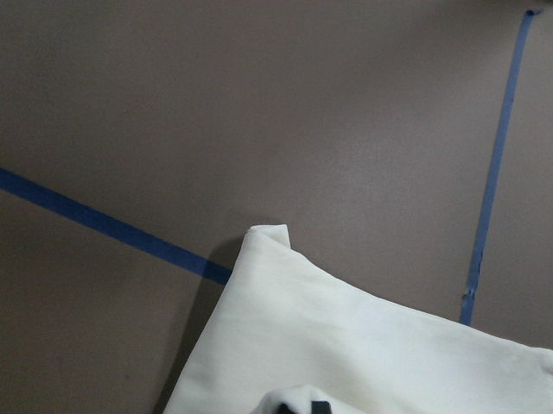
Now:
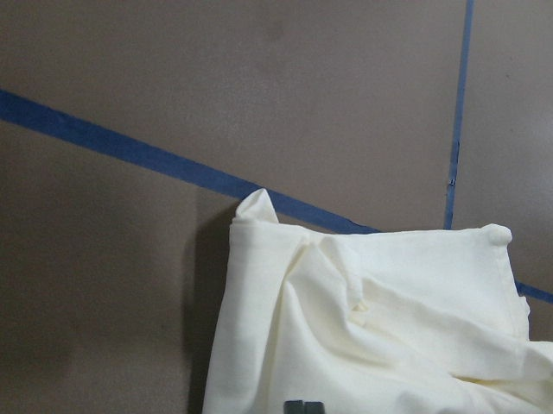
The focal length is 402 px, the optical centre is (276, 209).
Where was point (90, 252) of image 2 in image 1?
[81, 304]
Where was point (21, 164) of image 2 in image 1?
[50, 238]
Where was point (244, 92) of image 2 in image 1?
[230, 196]
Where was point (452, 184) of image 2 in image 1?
[470, 294]
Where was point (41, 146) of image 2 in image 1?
[66, 227]
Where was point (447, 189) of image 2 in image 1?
[462, 299]
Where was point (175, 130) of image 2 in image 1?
[166, 222]
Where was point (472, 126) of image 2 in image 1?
[502, 236]
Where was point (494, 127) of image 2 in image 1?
[537, 238]
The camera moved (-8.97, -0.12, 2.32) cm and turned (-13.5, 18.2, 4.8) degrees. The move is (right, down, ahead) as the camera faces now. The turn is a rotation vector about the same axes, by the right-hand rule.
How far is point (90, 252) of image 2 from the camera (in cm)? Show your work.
Match in image 1: (81, 304)
Lens distortion: small
With the camera's turn undone = (81, 304) rotated by (13.5, -18.2, -4.8) degrees = (-94, 243)
Shift in x = -94 - 90 = -184 px
Pixels from centre = -94 - 276 = -370 px
Depth = (focal length * move right - pixels from centre * move ahead) / shift = (402 * (-8.97) - (-370) * 2.32) / (-184) = (-3605.94 - (-858.4)) / (-184) = -2747.54 / (-184) = 14.9 cm
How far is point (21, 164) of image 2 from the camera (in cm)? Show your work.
Match in image 1: (50, 238)
Lens distortion: small
With the camera's turn undone = (50, 238) rotated by (13.5, -18.2, -4.8) degrees = (-165, 168)
Shift in x = -165 - 21 = -186 px
Pixels from centre = -165 - 276 = -441 px
Depth = (focal length * move right - pixels from centre * move ahead) / shift = (402 * (-8.97) - (-441) * 2.32) / (-186) = (-3605.94 - (-1023.12)) / (-186) = -2582.82 / (-186) = 13.9 cm
